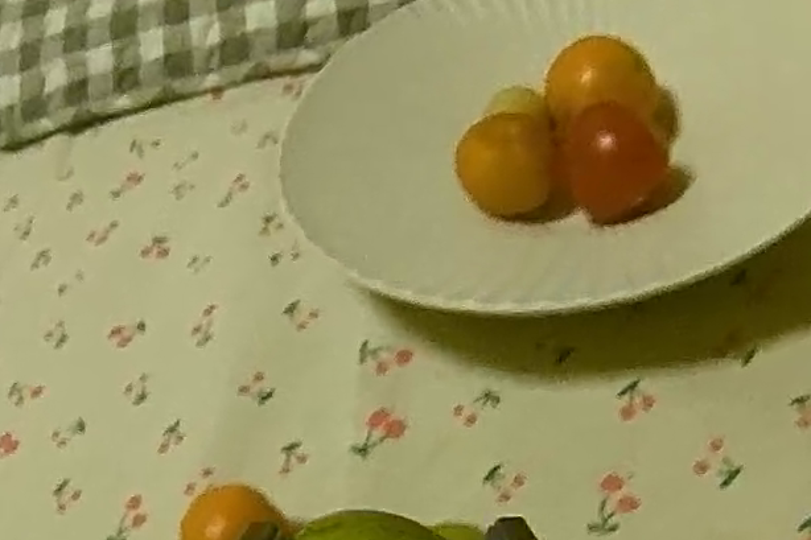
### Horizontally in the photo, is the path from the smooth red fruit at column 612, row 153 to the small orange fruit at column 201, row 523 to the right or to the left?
Left.

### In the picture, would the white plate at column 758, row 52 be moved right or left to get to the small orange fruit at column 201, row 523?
Left.

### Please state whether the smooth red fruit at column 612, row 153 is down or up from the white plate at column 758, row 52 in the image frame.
Down.

